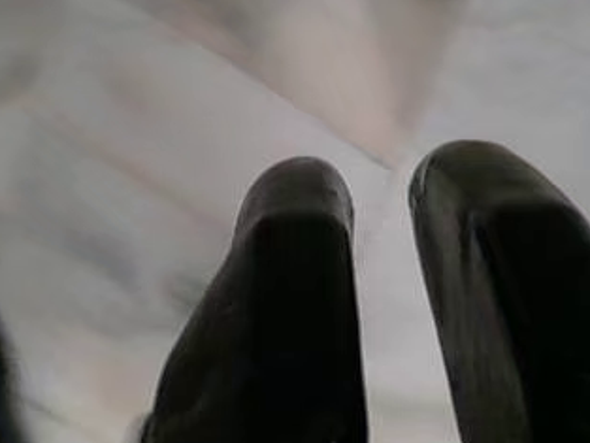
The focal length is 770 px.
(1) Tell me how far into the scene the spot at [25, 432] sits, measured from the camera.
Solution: 651 mm
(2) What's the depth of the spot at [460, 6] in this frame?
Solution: 624 mm
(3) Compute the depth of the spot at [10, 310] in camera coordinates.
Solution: 643 mm
